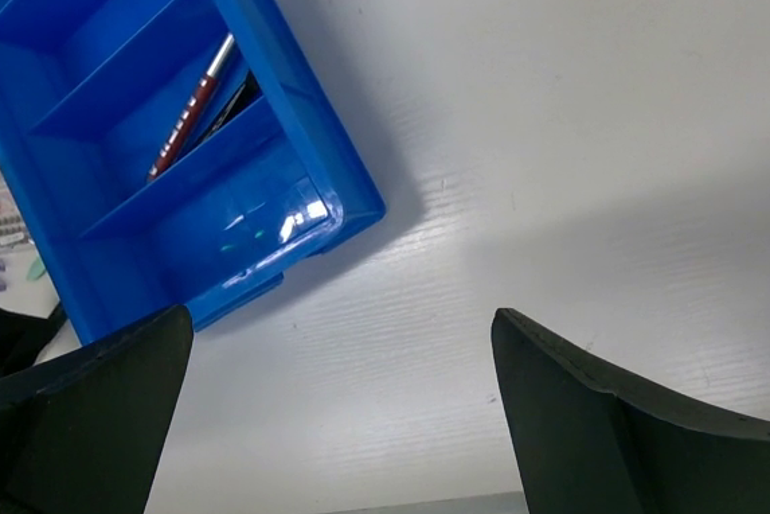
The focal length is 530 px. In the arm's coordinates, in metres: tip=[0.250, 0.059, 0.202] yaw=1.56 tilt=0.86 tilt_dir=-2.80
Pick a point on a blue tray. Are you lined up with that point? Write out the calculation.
Blue tray: pixel (81, 35)
Going straight down, the gripper lands at: (467, 258)
Error right in the image: about -0.298 m
Error up in the image: about 0.164 m
Image right, in the arm's axes = (cos(yaw), sin(yaw)) = (cos(1.56), sin(1.56)) = (0.011, 1.000)
Image up, in the arm's axes = (-sin(yaw), cos(yaw)) = (-1.000, 0.011)
Move = error right * image right + error up * image up = -0.298 * (0.011, 1.000) + 0.164 * (-1.000, 0.011) = (-0.167, -0.296) m
Target = tip + move = (0.250, 0.059) + (-0.167, -0.296) = (0.083, -0.237) m
Distance to move = sqrt((-0.167)^2 + (-0.296)^2) = 0.340 m
Lined up (within 0.02 m)? 0.340 >= 0.02, so no
